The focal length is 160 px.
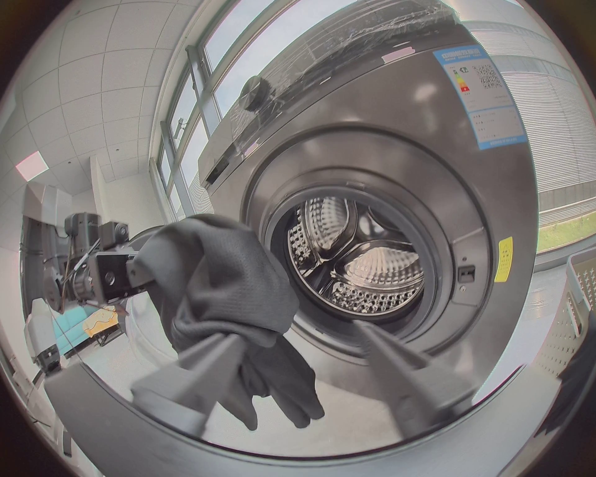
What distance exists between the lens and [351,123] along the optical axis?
0.150 metres

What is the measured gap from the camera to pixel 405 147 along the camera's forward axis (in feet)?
0.434

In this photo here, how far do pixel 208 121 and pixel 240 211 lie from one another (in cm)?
140.7

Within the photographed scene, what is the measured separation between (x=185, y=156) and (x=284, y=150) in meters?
2.540

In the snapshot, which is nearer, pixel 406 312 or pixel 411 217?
pixel 411 217

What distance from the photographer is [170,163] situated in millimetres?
1945

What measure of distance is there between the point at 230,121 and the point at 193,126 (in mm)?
1989

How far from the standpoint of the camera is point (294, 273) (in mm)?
400

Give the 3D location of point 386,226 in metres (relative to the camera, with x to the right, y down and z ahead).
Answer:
(0.260, -0.035, 0.440)

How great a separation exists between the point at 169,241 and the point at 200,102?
175.6 cm

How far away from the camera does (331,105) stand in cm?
15.1

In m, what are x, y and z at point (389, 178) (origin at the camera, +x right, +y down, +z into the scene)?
(0.101, -0.068, 0.160)

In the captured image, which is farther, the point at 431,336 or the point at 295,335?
the point at 295,335

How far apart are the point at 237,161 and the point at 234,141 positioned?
38mm

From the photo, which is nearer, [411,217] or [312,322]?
[411,217]

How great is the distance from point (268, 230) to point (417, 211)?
243 millimetres

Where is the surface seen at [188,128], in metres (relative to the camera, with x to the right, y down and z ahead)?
(-1.347, -1.346, 1.494)

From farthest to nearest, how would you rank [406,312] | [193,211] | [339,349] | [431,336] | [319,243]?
[193,211] > [319,243] > [339,349] > [406,312] > [431,336]

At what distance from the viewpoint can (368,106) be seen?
132 mm

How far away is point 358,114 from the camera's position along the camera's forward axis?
141 mm

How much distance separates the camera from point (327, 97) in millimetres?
148

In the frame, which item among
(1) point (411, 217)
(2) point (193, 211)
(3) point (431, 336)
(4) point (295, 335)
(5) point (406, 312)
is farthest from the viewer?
(2) point (193, 211)

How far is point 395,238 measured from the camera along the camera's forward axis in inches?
17.18
